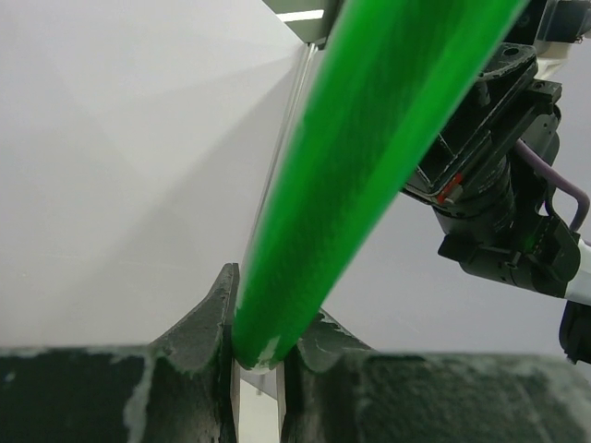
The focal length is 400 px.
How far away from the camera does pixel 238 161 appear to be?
3.425 ft

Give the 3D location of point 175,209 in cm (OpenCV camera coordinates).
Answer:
(-27.7, -2.9, 90.4)

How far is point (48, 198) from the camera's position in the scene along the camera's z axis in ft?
2.19

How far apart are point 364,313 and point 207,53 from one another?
0.70 metres

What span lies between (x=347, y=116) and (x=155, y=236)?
879mm

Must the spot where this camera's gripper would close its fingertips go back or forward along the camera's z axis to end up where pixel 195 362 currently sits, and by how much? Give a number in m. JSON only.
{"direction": "back", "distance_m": 0.084}

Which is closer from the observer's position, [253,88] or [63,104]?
[63,104]

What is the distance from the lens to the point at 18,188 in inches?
24.54

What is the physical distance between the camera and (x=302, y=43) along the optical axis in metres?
1.16

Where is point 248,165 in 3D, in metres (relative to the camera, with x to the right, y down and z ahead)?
(-0.129, -0.152, 1.081)

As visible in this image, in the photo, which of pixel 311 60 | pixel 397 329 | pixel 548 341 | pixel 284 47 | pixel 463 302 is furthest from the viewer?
pixel 311 60

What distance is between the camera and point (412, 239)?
918mm

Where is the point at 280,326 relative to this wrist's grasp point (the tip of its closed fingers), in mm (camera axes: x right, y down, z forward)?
(10, 2, -69)

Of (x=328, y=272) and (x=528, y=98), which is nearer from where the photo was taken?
(x=328, y=272)

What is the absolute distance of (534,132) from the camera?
0.30 metres

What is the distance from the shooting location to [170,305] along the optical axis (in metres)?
0.95

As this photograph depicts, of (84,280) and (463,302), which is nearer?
(84,280)

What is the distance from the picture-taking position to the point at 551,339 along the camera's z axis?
76.0cm

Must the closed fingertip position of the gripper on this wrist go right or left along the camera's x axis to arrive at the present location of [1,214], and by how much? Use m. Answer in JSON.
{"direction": "left", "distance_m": 0.465}

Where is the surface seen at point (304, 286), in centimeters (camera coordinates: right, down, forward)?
(0.1, 1.2, 7.3)

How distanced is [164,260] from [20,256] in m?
0.31

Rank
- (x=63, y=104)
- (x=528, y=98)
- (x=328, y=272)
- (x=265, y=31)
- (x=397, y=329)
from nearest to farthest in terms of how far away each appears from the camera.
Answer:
(x=328, y=272) → (x=528, y=98) → (x=63, y=104) → (x=397, y=329) → (x=265, y=31)

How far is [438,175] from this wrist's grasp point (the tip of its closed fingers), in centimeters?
12.6

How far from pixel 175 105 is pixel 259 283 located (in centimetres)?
85.2

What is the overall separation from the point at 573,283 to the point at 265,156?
0.86 meters

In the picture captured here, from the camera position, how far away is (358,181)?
61 mm

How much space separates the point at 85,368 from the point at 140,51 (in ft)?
2.78
